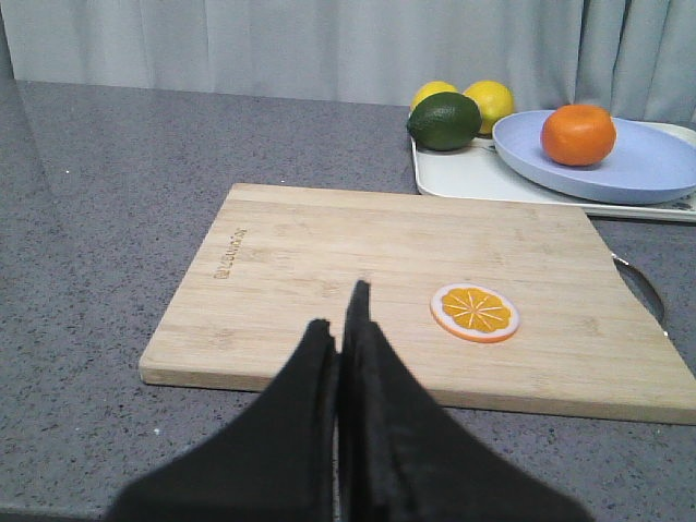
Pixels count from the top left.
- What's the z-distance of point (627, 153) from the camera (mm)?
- The camera is 639 millimetres from point (627, 153).
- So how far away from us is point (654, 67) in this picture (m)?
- 0.74 metres or so.
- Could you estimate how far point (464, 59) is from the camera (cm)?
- 75 centimetres, roughly.
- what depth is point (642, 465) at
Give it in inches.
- Estimated at 11 inches.
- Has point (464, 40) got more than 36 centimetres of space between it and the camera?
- yep
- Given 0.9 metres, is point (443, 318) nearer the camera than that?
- yep
